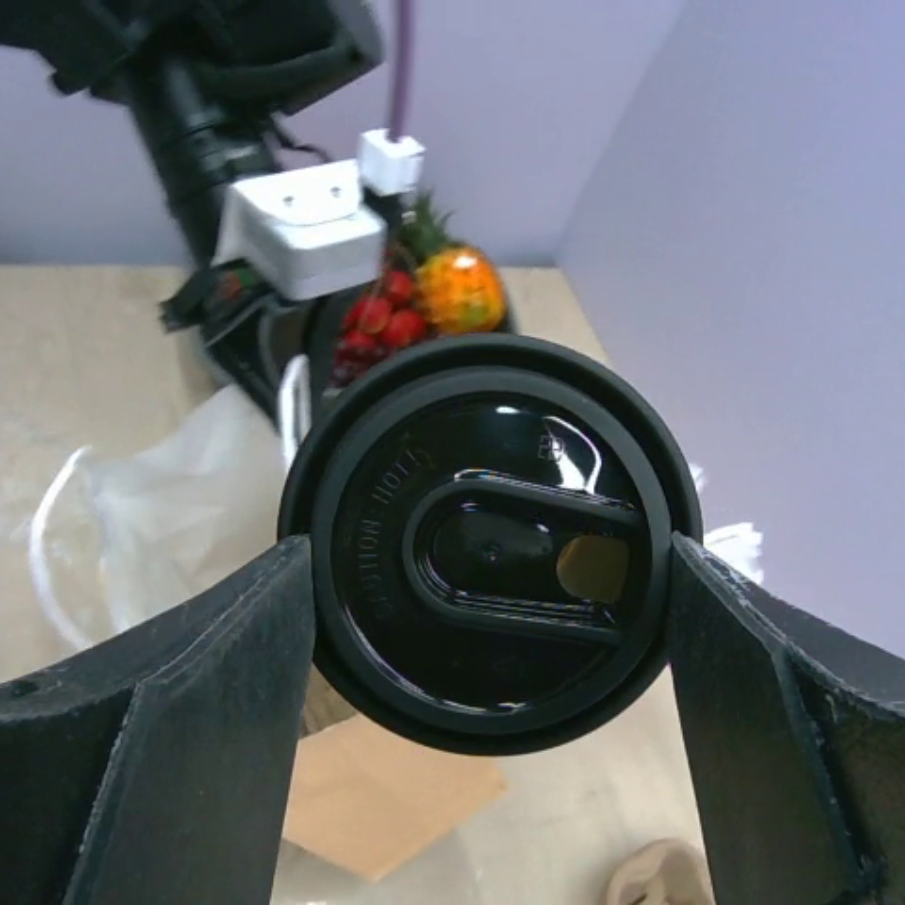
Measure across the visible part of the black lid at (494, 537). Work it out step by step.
Physical size ≈ 8.4 cm
Edges: (441, 341), (550, 743)
Size in the image = √((550 − 441)² + (743 − 341)²) = 417 px
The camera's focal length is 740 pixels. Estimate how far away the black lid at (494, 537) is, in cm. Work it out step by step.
Depth = focal length × physical size ÷ size in the image = 740 × 8.4 ÷ 417 = 14.9 cm
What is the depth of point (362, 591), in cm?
14.6
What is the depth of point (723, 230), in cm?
79.9
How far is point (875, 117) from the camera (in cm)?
63.5
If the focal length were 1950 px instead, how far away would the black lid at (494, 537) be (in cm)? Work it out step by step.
Depth = focal length × physical size ÷ size in the image = 1950 × 8.4 ÷ 417 = 39.3 cm
